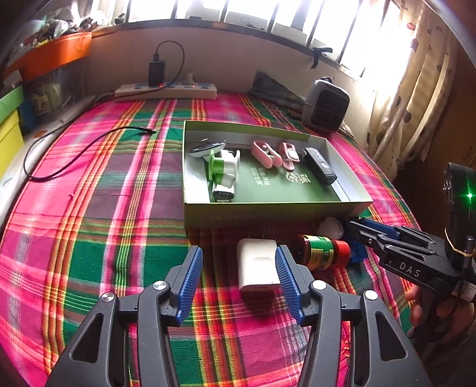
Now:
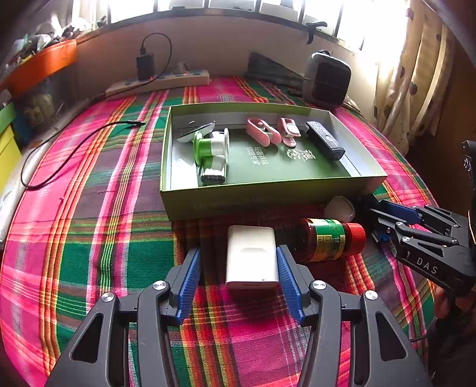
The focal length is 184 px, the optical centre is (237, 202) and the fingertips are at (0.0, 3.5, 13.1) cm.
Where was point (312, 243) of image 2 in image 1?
[307, 254]
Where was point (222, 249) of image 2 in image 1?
[231, 256]
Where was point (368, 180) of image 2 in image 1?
[355, 204]
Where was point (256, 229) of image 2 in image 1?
[262, 241]
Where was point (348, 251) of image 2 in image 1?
[335, 264]
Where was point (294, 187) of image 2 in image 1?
[293, 208]
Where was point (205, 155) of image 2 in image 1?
[217, 173]
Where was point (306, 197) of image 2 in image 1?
[302, 217]
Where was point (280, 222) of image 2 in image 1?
[281, 237]
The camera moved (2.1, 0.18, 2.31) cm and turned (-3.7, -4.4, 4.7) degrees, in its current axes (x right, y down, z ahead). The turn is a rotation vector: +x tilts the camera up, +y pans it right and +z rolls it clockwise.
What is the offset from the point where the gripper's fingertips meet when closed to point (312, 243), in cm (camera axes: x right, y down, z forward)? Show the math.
Same point in image 1: (307, 254)
Lens distortion: too large to triangulate
Estimated depth ≈ 11.1 cm
Right of the camera ≈ 4.9 cm
Down from the camera ≈ 2.7 cm
Offset = (right, down, depth) - fingertips = (4.9, 2.7, 11.1) - (0.0, 3.5, 13.1) = (4.9, -0.8, -2.0) cm
Between the fingers? maybe
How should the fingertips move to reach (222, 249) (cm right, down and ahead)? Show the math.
Same point in image 1: (231, 256)
Lens distortion: small
Corrected for the turn = (231, 256) rotated by (3.7, 4.4, -4.7) degrees = (249, 243)
Parallax in x = 249 - 222 = 27 px
Pixels from centre = 249 - 237 = 12 px
Depth = (focal length * move right - pixels from centre * move ahead) / parallax = (184 * 2.1 - 12 * 2.31) / 27 = (386.4 - 27.72) / 27 = 358.68 / 27 = 13.3 cm
Right of the camera = (x - centre x) * depth / focal length = (222 - 237) * 13.3 / 184 = -1.1 cm
Down from the camera = (y - centre y) * depth / focal length = (249 - 202) * 13.3 / 184 = 3.4 cm
Offset = (right, down, depth) - fingertips = (-1.1, 3.4, 13.3) - (0.0, 3.5, 13.1) = (-1.1, -0.1, 0.2) cm
Between the fingers? yes
